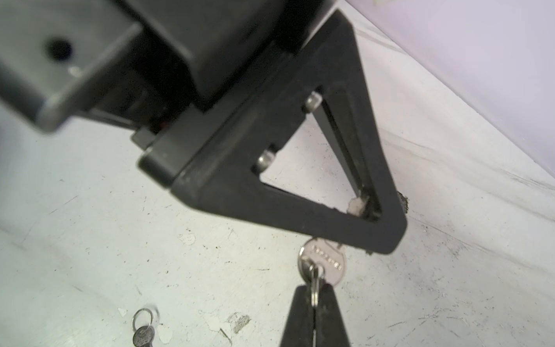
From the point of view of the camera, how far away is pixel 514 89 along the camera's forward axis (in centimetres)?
41.2

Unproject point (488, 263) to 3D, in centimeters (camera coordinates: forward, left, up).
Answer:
(32.5, -27.9, -11.0)

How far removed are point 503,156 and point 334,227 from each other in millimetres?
496

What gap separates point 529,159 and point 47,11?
23.79 inches

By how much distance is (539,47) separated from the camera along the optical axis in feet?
1.169

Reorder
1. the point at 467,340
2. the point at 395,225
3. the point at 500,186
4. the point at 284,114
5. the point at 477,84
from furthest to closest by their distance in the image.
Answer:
the point at 477,84
the point at 500,186
the point at 467,340
the point at 395,225
the point at 284,114

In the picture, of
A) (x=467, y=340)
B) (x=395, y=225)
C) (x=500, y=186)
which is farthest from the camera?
(x=500, y=186)

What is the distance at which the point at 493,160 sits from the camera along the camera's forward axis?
0.404 meters

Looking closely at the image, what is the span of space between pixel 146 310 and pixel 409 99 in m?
0.485

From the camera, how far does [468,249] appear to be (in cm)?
33.2

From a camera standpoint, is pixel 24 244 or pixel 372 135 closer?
pixel 372 135

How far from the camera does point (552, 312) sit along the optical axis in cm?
30.0

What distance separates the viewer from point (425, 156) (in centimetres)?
40.0

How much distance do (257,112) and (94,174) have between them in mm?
359

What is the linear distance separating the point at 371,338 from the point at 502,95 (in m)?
0.462

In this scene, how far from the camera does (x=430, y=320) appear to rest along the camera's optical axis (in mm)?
292

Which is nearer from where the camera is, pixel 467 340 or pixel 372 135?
pixel 372 135

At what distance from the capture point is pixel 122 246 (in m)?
0.317

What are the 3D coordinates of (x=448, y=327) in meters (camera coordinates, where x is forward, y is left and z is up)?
(0.290, -0.194, -0.161)

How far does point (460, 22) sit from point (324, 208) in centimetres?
56.4

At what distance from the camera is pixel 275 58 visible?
2.62 inches

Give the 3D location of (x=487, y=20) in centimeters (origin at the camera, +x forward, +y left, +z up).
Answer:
(40.2, -37.4, 25.4)

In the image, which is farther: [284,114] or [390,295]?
[390,295]
